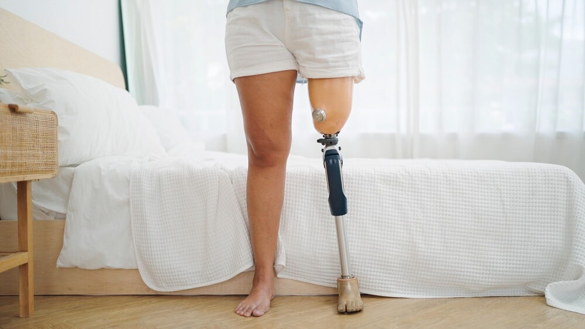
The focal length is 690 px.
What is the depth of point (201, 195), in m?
2.155
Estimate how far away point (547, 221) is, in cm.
208.5
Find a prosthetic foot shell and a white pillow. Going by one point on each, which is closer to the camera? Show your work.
Prosthetic foot shell: at (348, 295), depth ≈ 195.7 cm
White pillow: at (88, 114), depth ≈ 233.5 cm
Compare the depths: 195.7 < 233.5
Answer: prosthetic foot shell
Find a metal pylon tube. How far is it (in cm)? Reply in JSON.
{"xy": [343, 248], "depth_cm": 195.2}
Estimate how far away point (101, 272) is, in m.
2.185
